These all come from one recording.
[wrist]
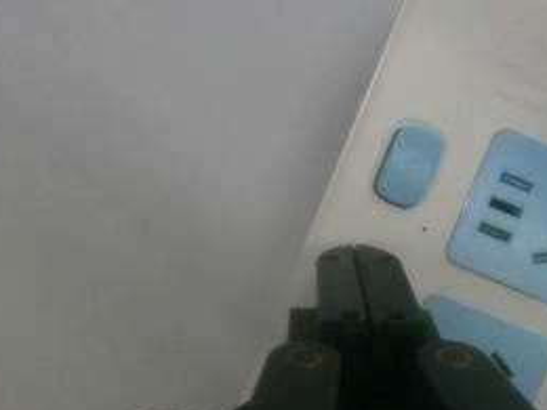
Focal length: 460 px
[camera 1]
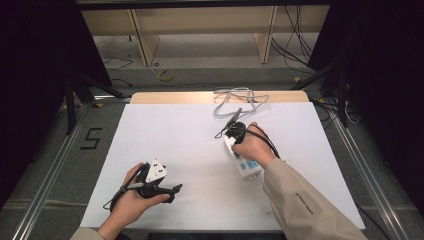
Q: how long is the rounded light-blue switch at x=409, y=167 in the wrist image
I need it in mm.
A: 20
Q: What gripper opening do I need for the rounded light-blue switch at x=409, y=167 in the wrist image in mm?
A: 12
